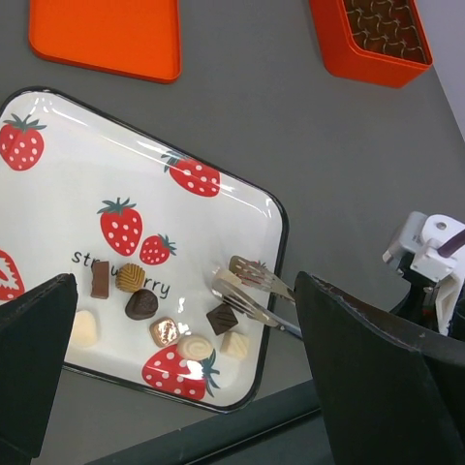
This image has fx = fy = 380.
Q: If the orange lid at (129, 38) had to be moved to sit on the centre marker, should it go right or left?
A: right
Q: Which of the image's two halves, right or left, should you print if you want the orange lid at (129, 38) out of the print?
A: right
